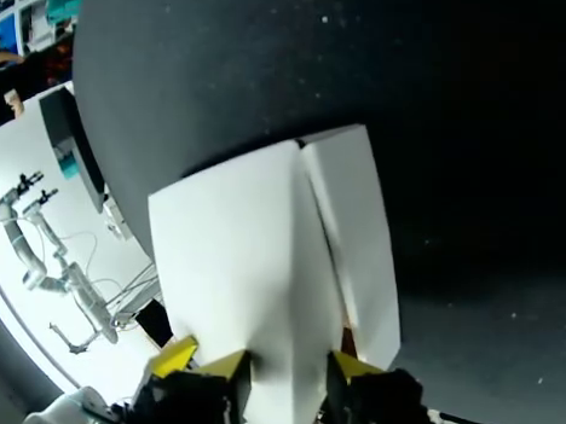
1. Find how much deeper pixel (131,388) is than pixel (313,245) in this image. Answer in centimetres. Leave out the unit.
217.4
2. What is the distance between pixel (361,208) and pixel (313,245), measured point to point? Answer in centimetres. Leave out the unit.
2.5
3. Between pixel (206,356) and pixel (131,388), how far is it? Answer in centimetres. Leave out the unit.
356.1
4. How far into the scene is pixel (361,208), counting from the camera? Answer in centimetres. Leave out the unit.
9.7
